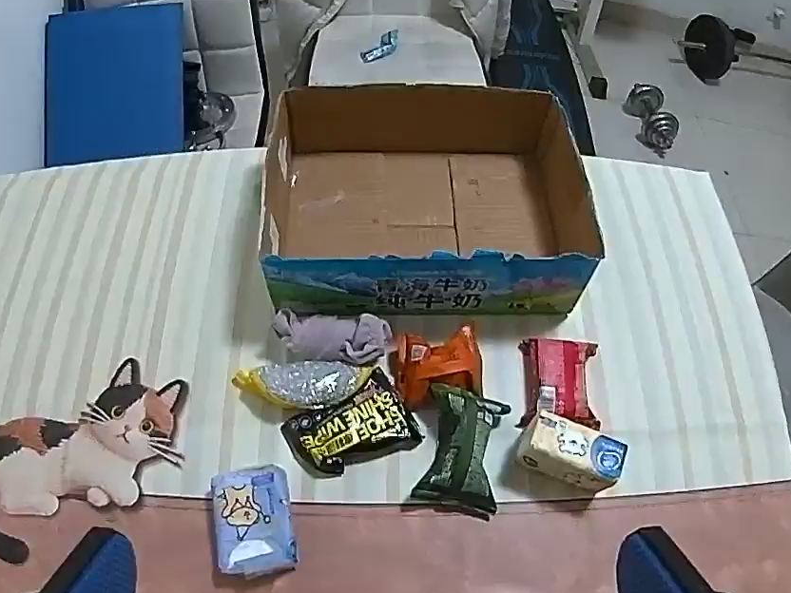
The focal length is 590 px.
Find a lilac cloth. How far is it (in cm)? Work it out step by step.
Position in the image: (321, 337)
Opposite edges: (277, 336), (390, 340)
Apparent size = √((390 - 277)² + (340 - 336)²) = 113 px
Actual size ≈ 11.4 cm
Distance = focal length × actual size / apparent size = 590 × 11.4 / 113 = 59.5 cm
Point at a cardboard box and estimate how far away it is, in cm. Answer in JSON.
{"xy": [427, 196], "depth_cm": 69.2}
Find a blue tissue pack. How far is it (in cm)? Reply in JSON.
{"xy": [253, 522], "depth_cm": 50.7}
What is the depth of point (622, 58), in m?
1.92
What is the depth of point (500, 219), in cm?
67.9
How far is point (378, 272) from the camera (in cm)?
54.3
